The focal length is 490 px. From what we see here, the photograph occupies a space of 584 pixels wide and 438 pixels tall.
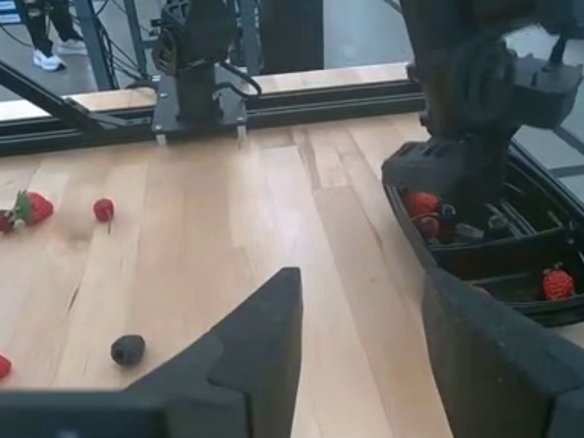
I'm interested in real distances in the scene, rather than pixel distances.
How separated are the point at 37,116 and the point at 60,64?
1678 mm

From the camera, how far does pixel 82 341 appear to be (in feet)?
1.328

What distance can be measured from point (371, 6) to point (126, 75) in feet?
8.016

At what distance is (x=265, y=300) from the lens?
89 millimetres

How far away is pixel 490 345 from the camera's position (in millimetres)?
70

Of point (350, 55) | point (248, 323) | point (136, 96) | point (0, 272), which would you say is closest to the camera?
point (248, 323)

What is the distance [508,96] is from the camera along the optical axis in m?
0.363

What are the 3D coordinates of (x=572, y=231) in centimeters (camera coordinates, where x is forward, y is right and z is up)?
(42.5, 24.8, -1.1)

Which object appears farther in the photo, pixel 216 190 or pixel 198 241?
pixel 216 190

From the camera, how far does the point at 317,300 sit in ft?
1.404

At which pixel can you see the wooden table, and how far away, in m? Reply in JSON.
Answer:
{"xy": [218, 238], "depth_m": 0.505}

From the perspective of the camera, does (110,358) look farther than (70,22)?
No

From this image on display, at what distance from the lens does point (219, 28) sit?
597 mm

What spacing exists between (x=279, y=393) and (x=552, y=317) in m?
0.326

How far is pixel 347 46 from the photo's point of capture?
3188 millimetres

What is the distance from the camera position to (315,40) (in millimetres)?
2605

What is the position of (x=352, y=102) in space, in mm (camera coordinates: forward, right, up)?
(712, 87, 167)

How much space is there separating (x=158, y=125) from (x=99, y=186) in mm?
119
